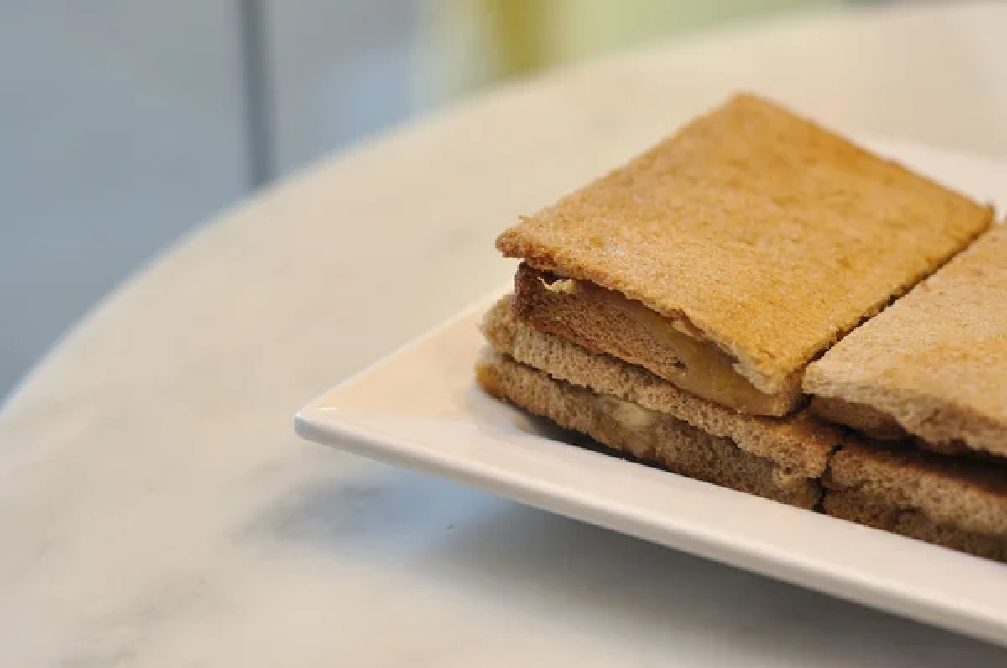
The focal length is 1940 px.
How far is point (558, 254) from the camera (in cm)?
31.1
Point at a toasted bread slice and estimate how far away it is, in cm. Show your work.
Position in the image: (756, 234)
Edge pixels: (504, 234), (977, 234)
Span in pixels = 977 - 504 = 473 px
True span ≈ 8.2 cm
Distance from the camera = focal length * true span / span in pixels = 1940 * 8.2 / 473 = 33.6 cm
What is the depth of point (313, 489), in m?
0.327
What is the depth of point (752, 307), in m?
0.307
